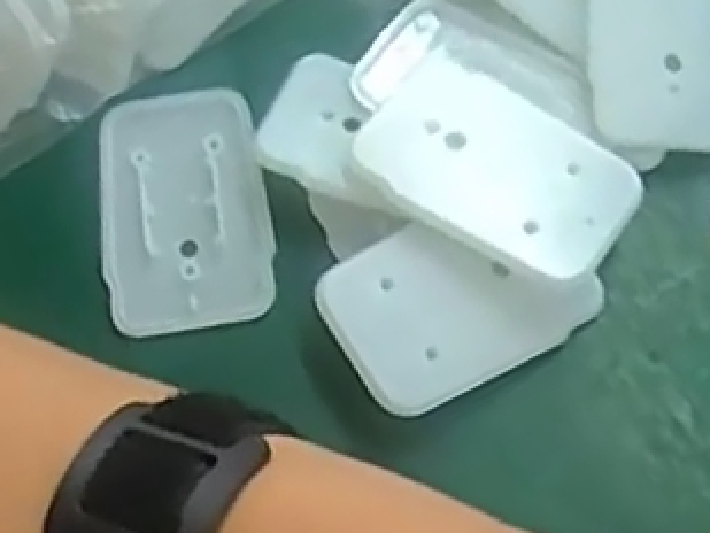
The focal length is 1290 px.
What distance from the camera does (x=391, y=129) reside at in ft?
1.083

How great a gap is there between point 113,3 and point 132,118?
1.36 inches

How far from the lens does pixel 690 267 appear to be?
339 millimetres

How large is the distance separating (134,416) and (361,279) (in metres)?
0.085

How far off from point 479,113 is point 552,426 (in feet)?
0.265

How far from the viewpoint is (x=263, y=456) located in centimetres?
24.9

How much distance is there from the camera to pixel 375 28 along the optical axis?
1.165ft

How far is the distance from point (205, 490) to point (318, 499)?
0.068ft

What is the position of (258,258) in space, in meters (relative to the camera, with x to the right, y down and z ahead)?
(-0.025, -0.002, 0.341)

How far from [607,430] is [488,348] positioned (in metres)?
0.036

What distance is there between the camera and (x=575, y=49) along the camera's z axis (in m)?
0.343

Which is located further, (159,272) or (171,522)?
(159,272)

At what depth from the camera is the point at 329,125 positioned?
1.122 ft

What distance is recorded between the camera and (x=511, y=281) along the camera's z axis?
12.98 inches

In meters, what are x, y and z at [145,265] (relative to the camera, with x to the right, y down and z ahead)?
(-0.055, 0.000, 0.342)

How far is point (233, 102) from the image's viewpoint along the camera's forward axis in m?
0.361

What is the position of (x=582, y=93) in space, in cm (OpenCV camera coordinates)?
(6.0, -4.6, 33.9)

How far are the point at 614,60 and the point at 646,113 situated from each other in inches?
0.64

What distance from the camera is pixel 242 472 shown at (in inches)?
9.64
